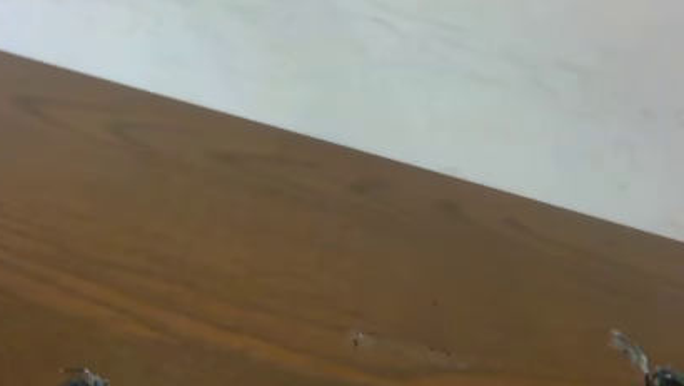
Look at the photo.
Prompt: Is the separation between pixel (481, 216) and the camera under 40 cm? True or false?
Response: False.

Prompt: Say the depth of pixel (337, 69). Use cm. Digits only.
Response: 58.8

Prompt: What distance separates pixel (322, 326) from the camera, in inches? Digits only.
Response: 14.0

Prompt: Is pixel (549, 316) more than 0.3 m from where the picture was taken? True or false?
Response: True.

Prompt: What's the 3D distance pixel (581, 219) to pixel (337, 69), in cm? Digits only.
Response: 32.6

